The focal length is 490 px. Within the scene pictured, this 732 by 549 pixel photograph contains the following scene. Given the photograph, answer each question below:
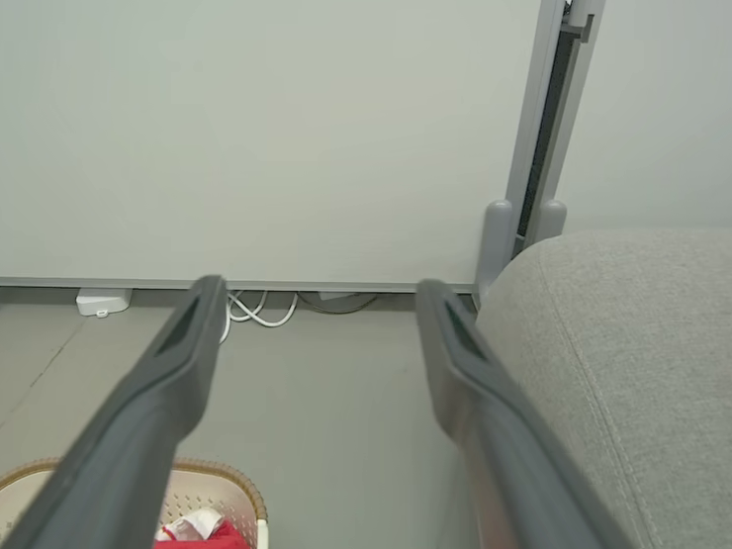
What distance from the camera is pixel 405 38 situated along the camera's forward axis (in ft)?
2.02

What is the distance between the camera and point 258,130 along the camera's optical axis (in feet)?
2.24

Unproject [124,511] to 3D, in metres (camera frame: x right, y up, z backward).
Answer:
(-0.032, -0.031, -0.061)

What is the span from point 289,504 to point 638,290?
458mm

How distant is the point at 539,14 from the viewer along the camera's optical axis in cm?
60.3

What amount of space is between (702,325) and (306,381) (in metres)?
0.54

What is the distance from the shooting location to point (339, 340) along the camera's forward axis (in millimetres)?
835

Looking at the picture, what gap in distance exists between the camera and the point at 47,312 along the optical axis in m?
0.87

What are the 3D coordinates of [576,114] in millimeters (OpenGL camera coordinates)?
(284, 219, -674)

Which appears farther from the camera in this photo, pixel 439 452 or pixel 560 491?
pixel 439 452

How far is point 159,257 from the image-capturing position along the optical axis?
31.87 inches

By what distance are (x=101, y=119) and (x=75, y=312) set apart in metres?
0.40

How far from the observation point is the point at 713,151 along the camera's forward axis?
70.1 cm

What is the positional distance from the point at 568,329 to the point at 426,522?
34.0 centimetres

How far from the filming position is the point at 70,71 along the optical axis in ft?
2.06

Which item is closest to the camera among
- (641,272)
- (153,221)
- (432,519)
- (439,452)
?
(641,272)

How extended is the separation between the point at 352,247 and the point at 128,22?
0.45m

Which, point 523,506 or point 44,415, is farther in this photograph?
point 44,415

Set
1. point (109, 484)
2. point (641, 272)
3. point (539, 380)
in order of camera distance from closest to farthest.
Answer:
point (109, 484) → point (539, 380) → point (641, 272)

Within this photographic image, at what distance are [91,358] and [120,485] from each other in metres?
0.84

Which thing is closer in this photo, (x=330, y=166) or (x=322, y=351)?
(x=330, y=166)

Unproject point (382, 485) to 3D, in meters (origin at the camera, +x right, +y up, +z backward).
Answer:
(0.019, -0.269, -0.620)

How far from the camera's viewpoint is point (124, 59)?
0.62m
